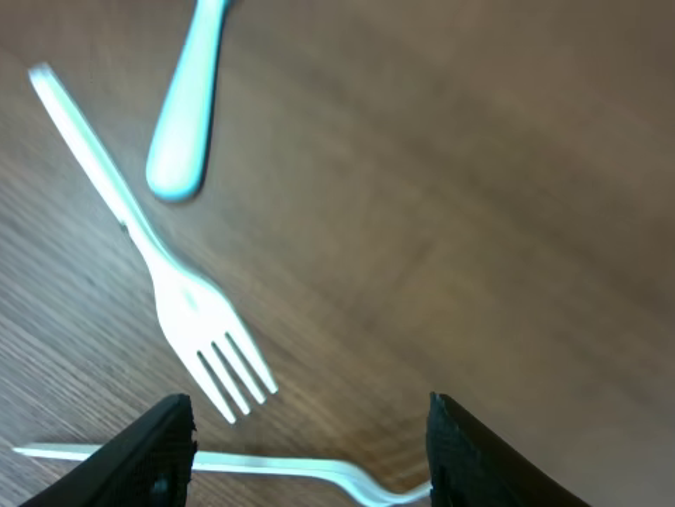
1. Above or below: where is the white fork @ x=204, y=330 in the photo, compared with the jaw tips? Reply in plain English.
In the photo, the white fork @ x=204, y=330 is above the jaw tips.
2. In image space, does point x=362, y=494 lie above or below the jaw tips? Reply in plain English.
Point x=362, y=494 appears below the jaw tips in the 2D image.
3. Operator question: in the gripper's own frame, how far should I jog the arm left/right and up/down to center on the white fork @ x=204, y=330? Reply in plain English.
The gripper should go 1.6 in left and 1.2 in down.
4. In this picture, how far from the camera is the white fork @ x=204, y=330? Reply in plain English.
I'd say 6.9 in.
